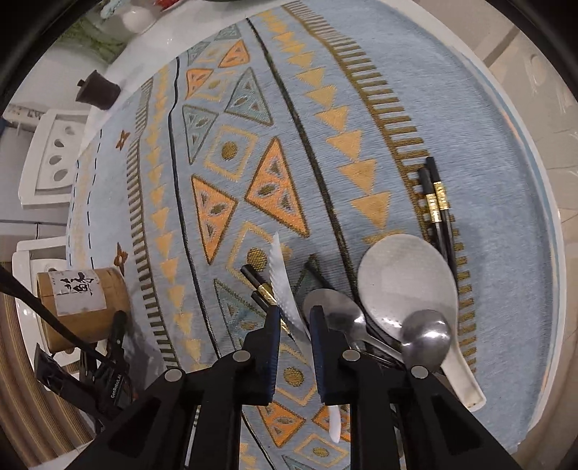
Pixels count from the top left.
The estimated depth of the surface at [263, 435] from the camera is 17.8 cm.
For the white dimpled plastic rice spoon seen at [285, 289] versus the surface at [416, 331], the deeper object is the white dimpled plastic rice spoon seen at [285, 289].
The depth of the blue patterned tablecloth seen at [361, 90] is 14.5 cm.
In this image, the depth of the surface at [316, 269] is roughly 16.2 cm.
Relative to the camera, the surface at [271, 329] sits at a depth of 10.8 cm.
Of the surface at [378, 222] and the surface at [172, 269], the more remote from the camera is the surface at [172, 269].
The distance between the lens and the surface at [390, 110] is 14.0 cm.
